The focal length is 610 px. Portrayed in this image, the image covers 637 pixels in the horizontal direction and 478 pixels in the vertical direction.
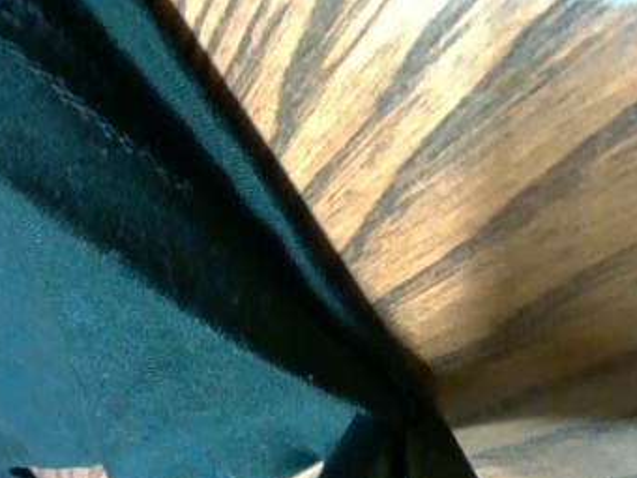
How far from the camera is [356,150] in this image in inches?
2.76

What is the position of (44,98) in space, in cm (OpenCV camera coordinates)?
(-3.9, -2.1, 9.3)

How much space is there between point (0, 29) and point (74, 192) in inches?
0.97

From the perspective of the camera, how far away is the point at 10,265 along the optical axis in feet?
0.452

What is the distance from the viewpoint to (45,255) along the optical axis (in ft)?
0.387

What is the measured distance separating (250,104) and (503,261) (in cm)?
3.6

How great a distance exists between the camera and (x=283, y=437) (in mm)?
116

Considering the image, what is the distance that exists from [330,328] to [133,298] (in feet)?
0.115

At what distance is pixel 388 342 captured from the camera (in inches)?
3.62

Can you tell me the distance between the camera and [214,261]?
0.093 meters

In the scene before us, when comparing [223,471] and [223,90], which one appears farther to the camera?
[223,471]

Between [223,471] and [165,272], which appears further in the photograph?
[223,471]

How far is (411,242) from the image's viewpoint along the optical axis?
0.075m

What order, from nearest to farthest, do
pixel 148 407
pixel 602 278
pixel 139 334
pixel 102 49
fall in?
pixel 602 278
pixel 102 49
pixel 139 334
pixel 148 407

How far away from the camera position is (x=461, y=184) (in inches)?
2.54

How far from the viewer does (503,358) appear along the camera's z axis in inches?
3.12

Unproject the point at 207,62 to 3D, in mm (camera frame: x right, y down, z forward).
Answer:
(-13, -21, 75)

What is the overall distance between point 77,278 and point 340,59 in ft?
0.240

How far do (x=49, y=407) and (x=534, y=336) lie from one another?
185 millimetres

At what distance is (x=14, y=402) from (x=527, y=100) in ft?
0.747

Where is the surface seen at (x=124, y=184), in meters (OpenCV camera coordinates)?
(-0.028, -0.008, 0.094)

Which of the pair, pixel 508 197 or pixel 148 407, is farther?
pixel 148 407

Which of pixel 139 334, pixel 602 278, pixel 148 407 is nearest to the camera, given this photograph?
pixel 602 278
